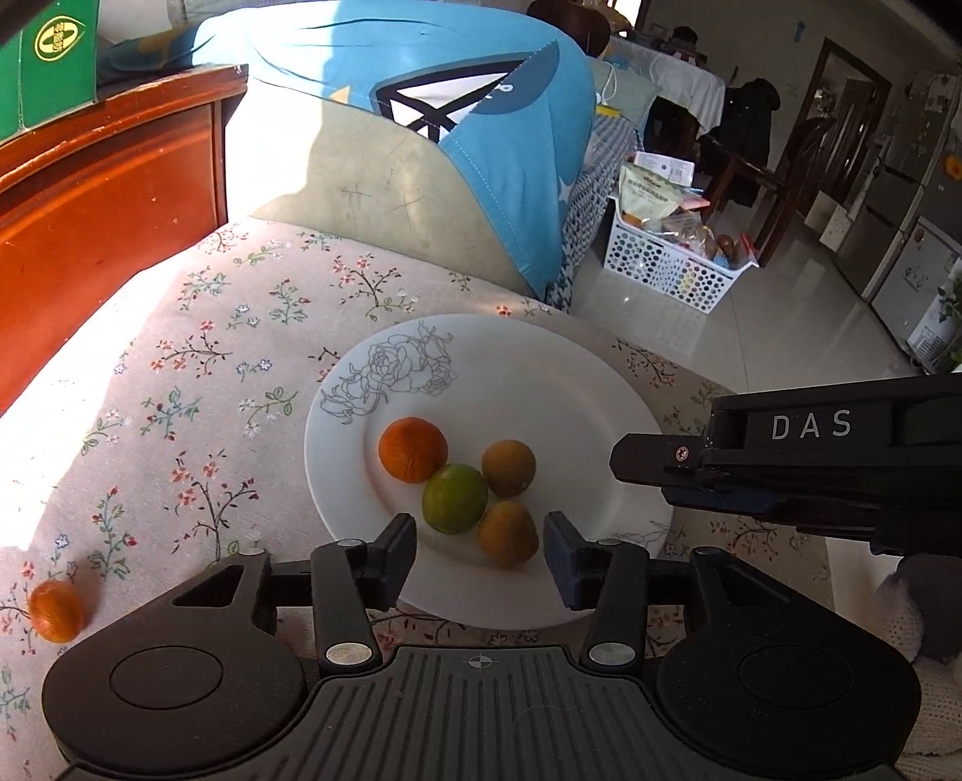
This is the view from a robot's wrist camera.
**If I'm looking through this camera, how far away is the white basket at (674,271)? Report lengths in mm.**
I'd estimate 1104 millimeters.

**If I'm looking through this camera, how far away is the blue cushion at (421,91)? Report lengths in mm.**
I'd estimate 259 millimeters.

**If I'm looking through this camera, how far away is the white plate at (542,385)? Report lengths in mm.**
I'd estimate 287 millimeters.

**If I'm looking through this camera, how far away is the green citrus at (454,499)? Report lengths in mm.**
I'd estimate 196 millimeters.

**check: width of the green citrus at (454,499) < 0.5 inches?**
No.

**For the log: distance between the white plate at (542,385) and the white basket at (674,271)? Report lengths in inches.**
It comes to 40.2 inches.

